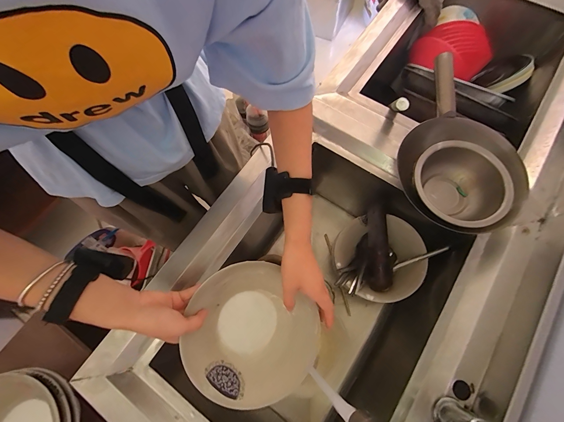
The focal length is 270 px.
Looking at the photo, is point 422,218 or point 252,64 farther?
point 422,218

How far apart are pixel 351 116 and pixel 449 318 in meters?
0.437

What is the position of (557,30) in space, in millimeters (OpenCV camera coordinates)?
(749, -493, 732)

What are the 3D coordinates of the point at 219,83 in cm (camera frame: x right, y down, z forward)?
(-8.3, -16.8, 35.6)

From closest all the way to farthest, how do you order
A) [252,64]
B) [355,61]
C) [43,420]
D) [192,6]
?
[192,6] < [252,64] < [43,420] < [355,61]

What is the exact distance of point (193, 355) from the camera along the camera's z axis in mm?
376

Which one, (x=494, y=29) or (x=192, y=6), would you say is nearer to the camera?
(x=192, y=6)

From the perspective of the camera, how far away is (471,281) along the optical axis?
0.475m

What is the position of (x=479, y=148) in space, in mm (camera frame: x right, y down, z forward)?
(357, -112, 485)

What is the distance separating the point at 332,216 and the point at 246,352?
530 millimetres

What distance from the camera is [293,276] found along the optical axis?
0.371m

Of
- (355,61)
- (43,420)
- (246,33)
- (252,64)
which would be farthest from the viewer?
(355,61)

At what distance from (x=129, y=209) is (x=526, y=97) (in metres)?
1.117

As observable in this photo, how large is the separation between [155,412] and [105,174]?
15.36 inches

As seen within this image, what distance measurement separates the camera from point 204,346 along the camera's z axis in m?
0.397

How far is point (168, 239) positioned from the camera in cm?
65.9

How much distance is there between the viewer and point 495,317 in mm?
487

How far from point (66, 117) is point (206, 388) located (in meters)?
0.362

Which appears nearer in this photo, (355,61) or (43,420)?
(43,420)

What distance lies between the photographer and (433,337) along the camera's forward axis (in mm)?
467

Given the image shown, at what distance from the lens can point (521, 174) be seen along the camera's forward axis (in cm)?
46.3

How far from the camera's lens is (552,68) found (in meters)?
0.745

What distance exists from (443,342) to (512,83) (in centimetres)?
83.0
